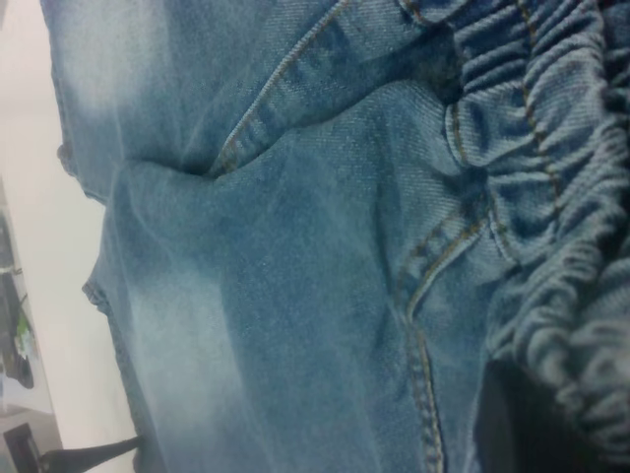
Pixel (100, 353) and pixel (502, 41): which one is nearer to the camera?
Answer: pixel (502, 41)
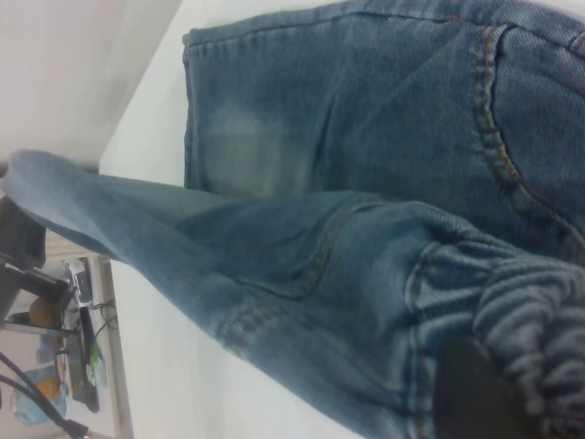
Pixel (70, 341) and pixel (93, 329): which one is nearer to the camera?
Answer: pixel (93, 329)
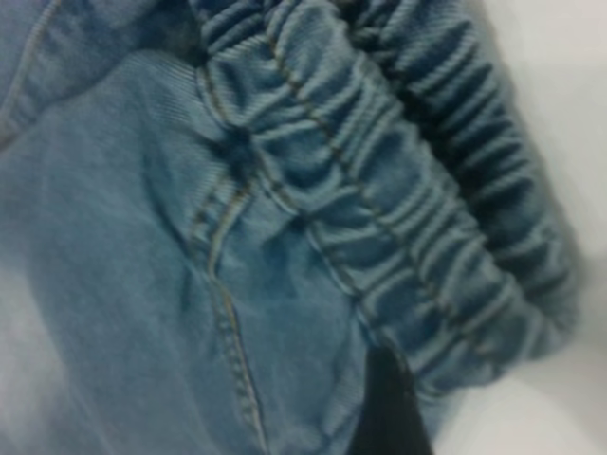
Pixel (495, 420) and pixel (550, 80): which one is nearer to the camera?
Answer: pixel (550, 80)
